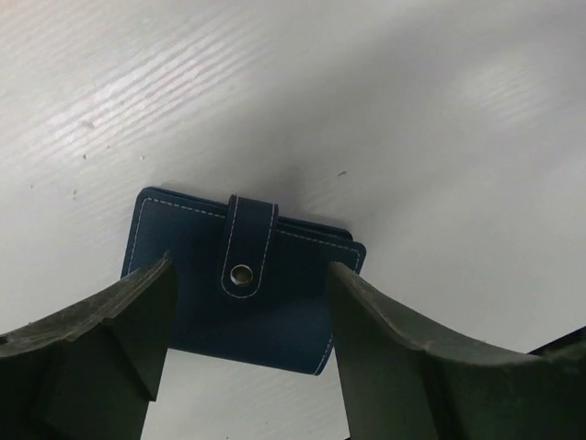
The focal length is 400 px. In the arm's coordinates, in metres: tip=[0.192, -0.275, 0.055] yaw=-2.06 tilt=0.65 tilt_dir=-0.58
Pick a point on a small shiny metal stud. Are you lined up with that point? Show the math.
Small shiny metal stud: pixel (241, 274)
Going straight down, the gripper lands at: (248, 249)
Offset right in the image ~ -0.003 m
Offset up in the image ~ -0.012 m
Image right, in the arm's axes = (cos(yaw), sin(yaw)) = (cos(-2.06), sin(-2.06)) = (-0.470, -0.883)
Image up, in the arm's axes = (-sin(yaw), cos(yaw)) = (0.883, -0.470)
Move = offset right * image right + offset up * image up = -0.003 * (-0.470, -0.883) + (-0.012) * (0.883, -0.470) = (-0.009, 0.008) m
New position = tip + move = (0.192, -0.275) + (-0.009, 0.008) = (0.183, -0.267) m
Distance to move = sqrt((-0.009)**2 + 0.008**2) = 0.012 m
Lined up (within 0.02 m)? 0.012 < 0.02, so yes
